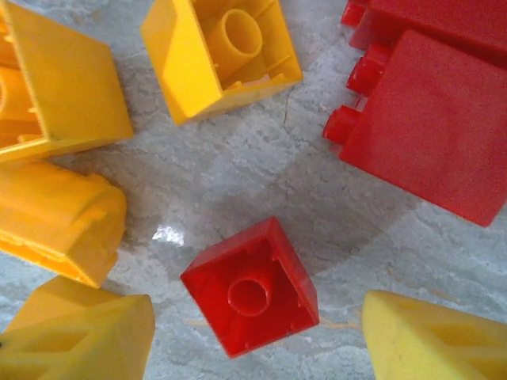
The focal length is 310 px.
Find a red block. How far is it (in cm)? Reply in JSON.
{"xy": [428, 134], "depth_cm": 6.9}
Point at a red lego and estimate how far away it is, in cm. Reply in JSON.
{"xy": [469, 25], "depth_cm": 6.3}
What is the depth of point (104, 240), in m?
0.102
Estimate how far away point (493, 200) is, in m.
0.069
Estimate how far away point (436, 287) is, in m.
0.107
